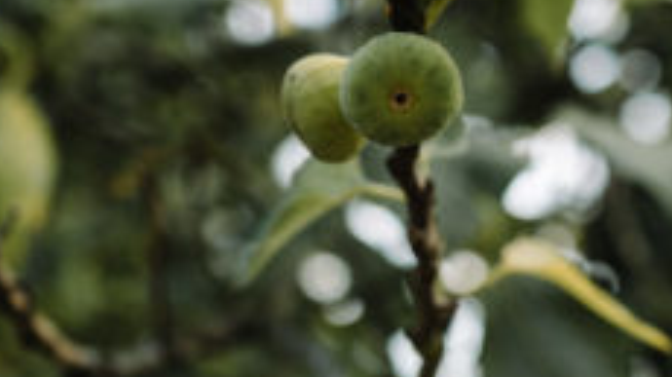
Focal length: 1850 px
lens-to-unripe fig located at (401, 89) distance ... 18.7 in.
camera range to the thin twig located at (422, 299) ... 22.9 in.
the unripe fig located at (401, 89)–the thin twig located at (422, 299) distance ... 4.8 in.
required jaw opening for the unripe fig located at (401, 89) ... 1.2 in.
